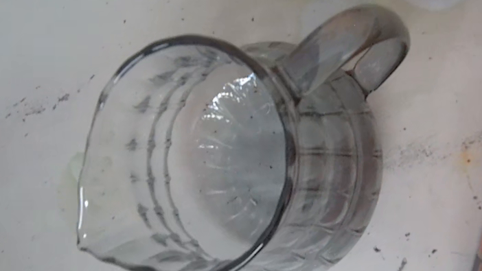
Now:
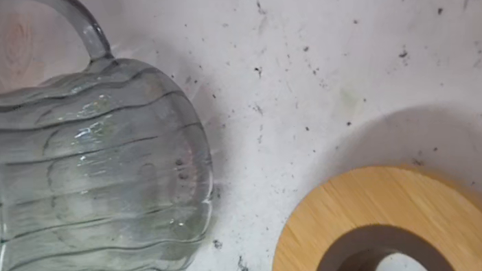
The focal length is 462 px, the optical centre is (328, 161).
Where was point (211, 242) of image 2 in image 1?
out of view
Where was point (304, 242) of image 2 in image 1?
out of view
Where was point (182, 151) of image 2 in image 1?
out of view
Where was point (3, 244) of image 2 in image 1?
out of view
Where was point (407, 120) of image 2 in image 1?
out of view
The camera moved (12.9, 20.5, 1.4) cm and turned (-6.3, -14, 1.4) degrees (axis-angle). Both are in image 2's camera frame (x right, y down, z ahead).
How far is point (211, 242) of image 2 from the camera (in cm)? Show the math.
Same point in image 1: out of view, so can't triangulate
Estimated depth ≈ 23.7 cm
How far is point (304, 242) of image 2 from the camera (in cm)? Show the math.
Same point in image 1: out of view, so can't triangulate
Estimated depth ≈ 18.0 cm
